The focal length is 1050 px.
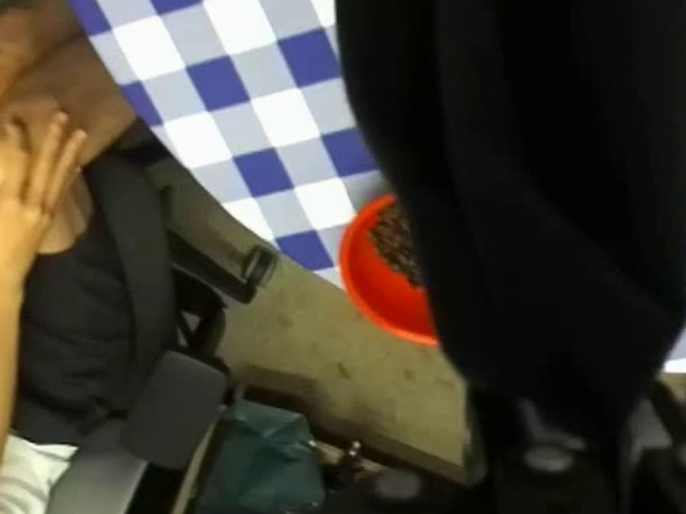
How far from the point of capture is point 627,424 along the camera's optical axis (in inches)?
5.53

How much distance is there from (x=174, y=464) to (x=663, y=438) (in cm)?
132.6

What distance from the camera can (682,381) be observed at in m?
1.983

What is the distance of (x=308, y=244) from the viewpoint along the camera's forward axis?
3.092ft

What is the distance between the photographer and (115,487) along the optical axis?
149.2 centimetres

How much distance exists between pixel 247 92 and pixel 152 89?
0.266 ft

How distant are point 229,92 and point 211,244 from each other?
1.117 meters

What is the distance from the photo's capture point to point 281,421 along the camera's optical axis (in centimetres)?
209.0

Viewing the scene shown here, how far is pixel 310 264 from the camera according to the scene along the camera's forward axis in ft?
3.140

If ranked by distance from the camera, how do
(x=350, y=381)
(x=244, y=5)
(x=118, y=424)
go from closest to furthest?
1. (x=244, y=5)
2. (x=118, y=424)
3. (x=350, y=381)

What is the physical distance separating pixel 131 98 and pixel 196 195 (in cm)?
104.6

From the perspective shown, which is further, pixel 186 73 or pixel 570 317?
pixel 186 73

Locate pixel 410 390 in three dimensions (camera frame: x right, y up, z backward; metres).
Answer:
(0.138, -0.274, -2.148)

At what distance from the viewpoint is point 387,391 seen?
7.111 feet

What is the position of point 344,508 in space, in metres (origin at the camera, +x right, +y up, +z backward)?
(0.000, -0.028, -0.116)

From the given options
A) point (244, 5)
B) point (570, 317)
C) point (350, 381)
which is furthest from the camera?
point (350, 381)

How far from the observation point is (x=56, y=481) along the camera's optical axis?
1.491 metres

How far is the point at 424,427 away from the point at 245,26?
4.984 ft

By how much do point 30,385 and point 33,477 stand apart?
16.4 cm

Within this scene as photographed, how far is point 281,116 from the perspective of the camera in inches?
33.95

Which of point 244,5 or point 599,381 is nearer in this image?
point 599,381

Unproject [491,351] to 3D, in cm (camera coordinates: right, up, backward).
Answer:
(2.1, -1.4, -14.9)

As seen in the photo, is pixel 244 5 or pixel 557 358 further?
pixel 244 5
